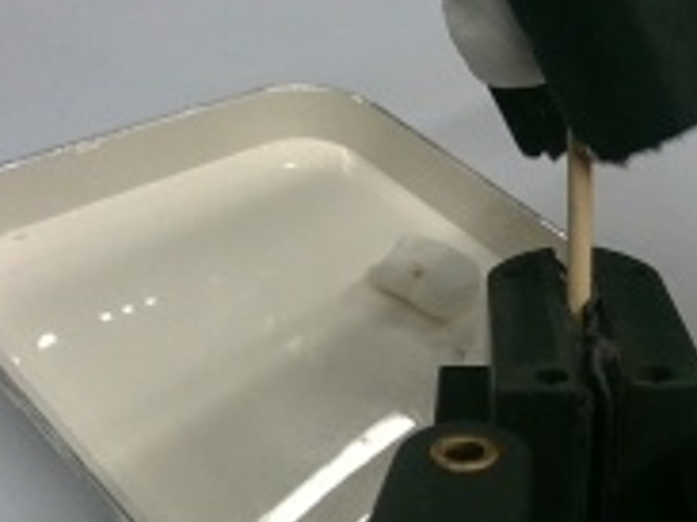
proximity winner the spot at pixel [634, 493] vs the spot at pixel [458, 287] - the spot at pixel [634, 493]
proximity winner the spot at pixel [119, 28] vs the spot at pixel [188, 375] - the spot at pixel [188, 375]
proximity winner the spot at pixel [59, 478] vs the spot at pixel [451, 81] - the spot at pixel [59, 478]
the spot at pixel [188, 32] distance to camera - 35.7 centimeters
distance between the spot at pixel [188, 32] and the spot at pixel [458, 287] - 17.6 centimeters
